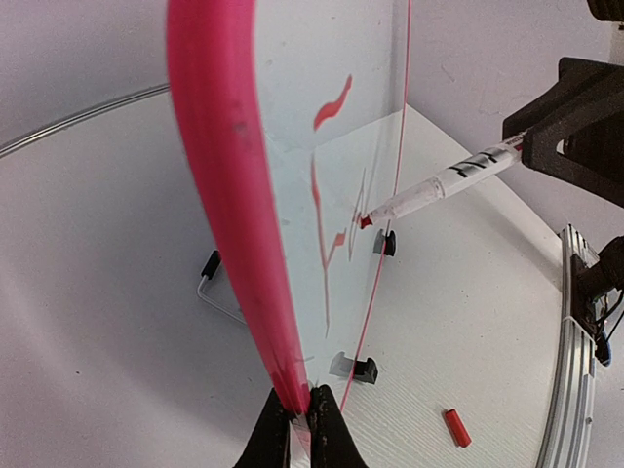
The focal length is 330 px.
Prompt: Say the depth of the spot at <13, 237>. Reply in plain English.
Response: The camera is 23.5 cm from the spot at <13, 237>.

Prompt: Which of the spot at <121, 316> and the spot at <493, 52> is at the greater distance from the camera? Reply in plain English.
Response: Farther: the spot at <493, 52>

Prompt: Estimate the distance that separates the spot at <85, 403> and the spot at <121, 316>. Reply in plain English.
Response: The distance is about 7.9 cm.

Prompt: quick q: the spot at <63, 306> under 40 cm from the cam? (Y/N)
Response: Y.

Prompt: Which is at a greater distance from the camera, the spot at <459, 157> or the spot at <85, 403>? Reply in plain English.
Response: The spot at <459, 157> is the more distant one.

